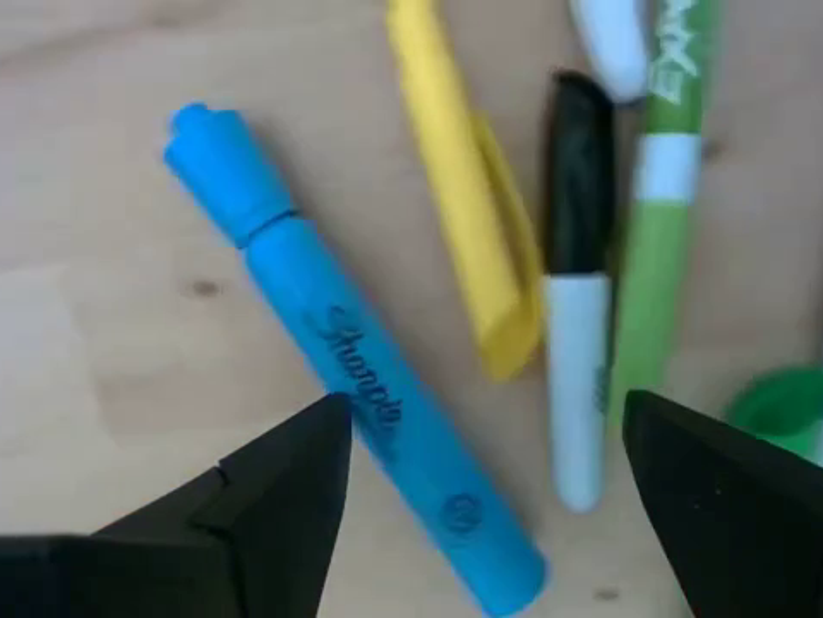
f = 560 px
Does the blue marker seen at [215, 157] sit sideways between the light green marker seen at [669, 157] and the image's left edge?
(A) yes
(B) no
(A)
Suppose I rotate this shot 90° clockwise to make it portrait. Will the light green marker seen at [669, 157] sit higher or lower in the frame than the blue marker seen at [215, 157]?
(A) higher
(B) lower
(B)
